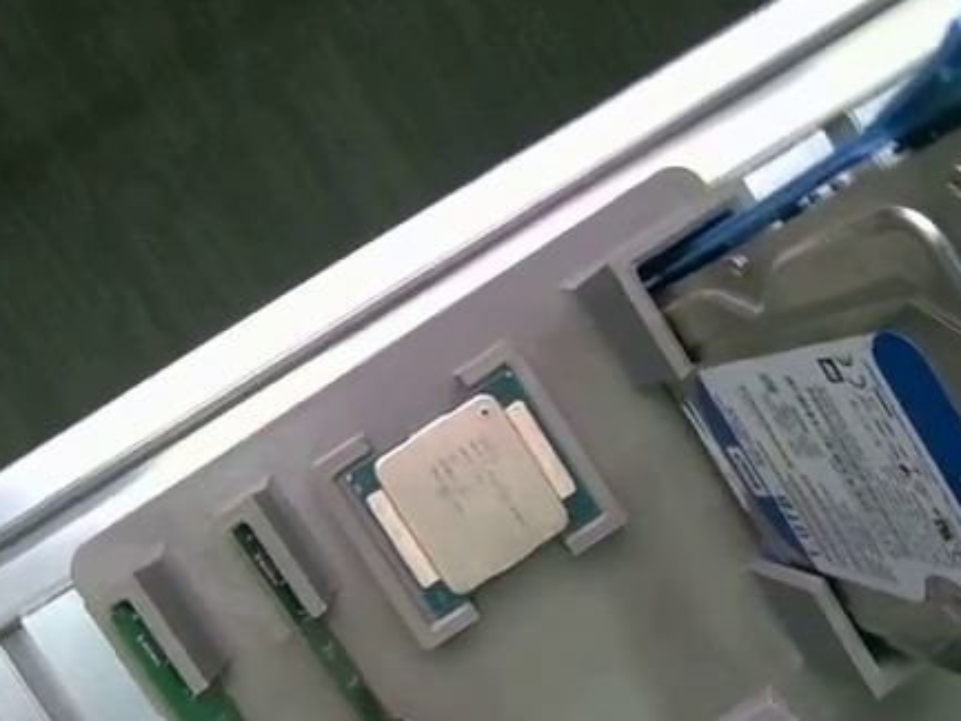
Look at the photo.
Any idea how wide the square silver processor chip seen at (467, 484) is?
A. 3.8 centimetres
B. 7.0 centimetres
A. 3.8 centimetres
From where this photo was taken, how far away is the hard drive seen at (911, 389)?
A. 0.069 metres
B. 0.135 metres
B. 0.135 metres
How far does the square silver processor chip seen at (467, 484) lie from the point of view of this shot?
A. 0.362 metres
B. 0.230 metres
B. 0.230 metres
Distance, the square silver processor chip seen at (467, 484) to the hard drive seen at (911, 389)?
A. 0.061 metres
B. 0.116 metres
B. 0.116 metres
